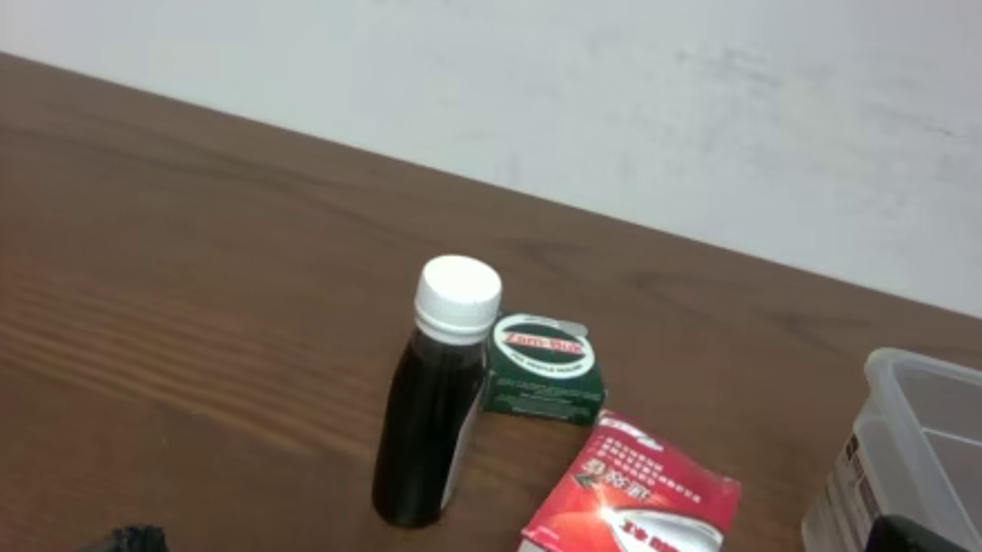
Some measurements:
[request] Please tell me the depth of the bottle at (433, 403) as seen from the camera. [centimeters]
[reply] Seen from the camera, the bottle at (433, 403) lies at a depth of 26.7 cm.
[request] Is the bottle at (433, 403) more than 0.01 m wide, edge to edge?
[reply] Yep
